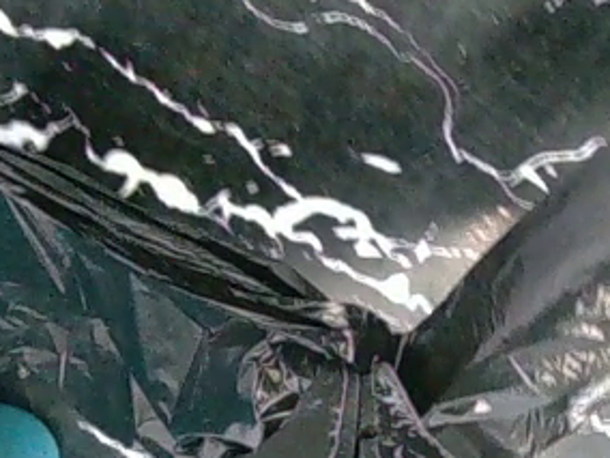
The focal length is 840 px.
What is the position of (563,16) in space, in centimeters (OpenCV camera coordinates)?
(6.5, -5.4, 20.9)

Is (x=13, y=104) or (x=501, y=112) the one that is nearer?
(x=501, y=112)

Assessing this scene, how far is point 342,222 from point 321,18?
0.058 m

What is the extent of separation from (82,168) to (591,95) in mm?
144

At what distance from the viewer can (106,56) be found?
0.767 feet

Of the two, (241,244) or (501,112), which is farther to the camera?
(241,244)

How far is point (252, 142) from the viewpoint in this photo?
23.7 cm

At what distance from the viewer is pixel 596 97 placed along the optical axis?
216mm

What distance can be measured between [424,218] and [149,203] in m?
0.080

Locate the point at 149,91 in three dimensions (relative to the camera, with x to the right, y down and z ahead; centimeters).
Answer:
(-4.2, -3.8, 23.6)

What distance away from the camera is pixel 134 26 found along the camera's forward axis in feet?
0.752

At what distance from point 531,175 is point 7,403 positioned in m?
0.191

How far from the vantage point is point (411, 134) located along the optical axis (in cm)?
22.8

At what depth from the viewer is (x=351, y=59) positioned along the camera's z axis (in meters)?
0.223

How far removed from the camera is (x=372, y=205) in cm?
23.9

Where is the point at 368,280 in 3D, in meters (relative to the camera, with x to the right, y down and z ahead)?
(0.019, 0.015, 0.249)

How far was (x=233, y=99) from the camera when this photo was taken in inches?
9.17

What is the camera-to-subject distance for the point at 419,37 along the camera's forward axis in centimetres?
21.7

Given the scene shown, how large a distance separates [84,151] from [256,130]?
0.168ft

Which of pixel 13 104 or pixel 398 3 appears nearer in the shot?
pixel 398 3
